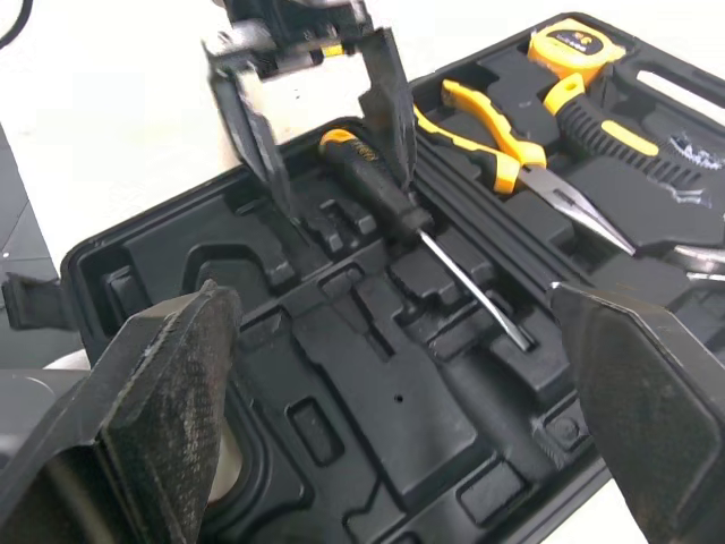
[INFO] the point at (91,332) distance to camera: 20.4 centimeters
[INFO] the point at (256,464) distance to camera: 17.3 centimeters
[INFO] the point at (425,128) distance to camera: 26.8 centimeters
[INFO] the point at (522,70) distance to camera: 30.0 centimeters
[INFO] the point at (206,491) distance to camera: 7.5 centimeters
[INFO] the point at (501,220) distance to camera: 22.7 centimeters
